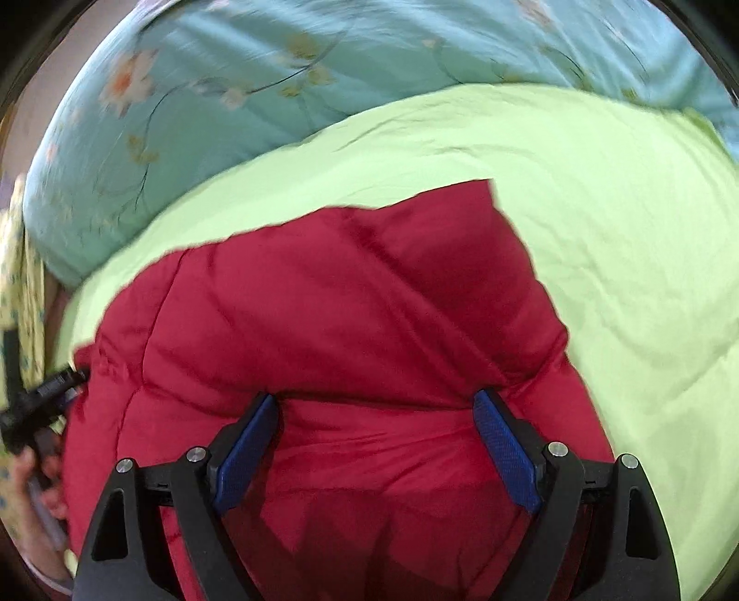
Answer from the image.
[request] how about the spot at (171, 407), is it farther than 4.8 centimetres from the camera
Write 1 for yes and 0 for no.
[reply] 1
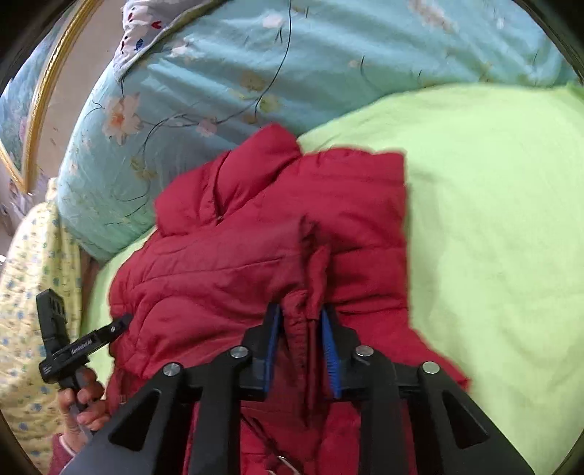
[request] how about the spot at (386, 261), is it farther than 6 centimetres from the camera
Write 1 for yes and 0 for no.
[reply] 1
